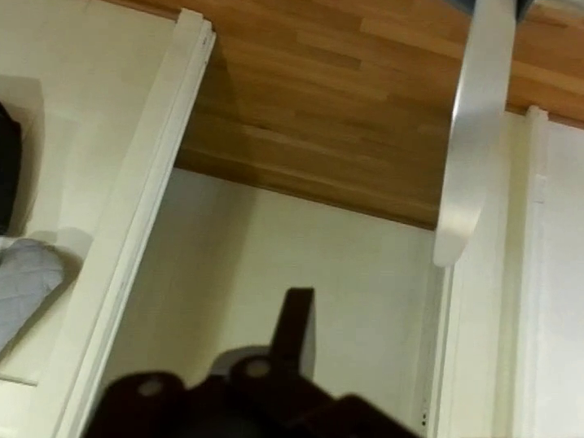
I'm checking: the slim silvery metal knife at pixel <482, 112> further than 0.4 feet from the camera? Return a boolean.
True
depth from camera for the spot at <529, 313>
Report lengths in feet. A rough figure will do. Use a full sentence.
In this image, the depth of the spot at <529, 313> is roughly 5 feet.
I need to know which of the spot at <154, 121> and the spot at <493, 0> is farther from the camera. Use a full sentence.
Of the two, the spot at <154, 121> and the spot at <493, 0>, the farther is the spot at <154, 121>.
